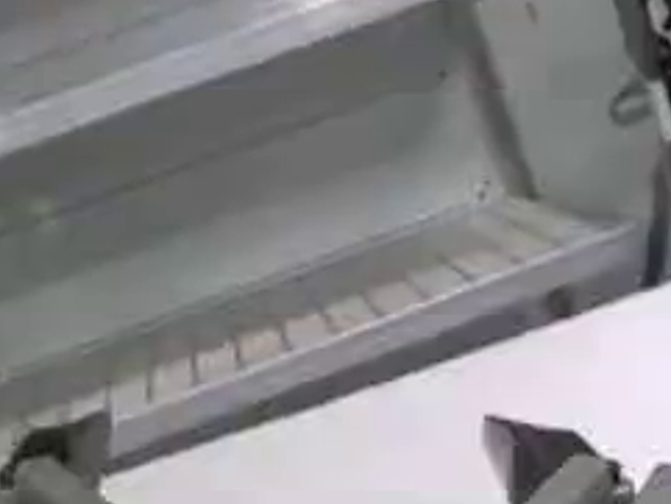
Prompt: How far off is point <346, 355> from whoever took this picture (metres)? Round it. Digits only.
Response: 1.07

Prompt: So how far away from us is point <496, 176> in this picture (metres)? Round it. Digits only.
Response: 1.45

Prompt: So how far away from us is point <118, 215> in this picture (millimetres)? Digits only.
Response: 1366

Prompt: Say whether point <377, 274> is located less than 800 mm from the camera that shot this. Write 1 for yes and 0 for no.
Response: 0

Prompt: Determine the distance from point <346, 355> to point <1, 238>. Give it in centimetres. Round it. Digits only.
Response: 59

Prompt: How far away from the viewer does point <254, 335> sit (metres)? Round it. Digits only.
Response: 1.20

